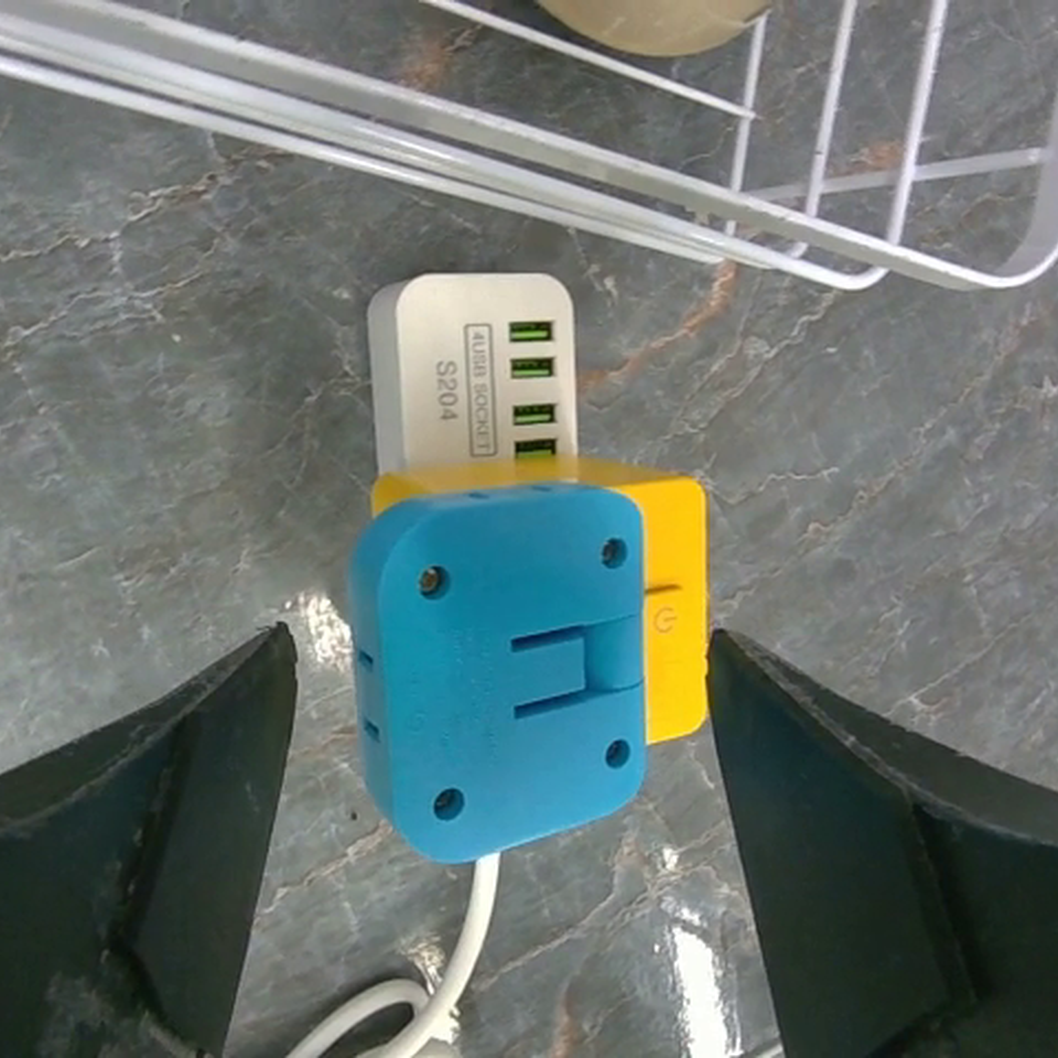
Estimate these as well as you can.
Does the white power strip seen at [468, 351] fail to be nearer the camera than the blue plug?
yes
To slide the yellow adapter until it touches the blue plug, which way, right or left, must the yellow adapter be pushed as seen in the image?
left
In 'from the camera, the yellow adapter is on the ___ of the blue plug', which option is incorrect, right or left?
left
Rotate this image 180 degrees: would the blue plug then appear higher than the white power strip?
yes
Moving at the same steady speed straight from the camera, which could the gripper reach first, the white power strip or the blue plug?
the blue plug
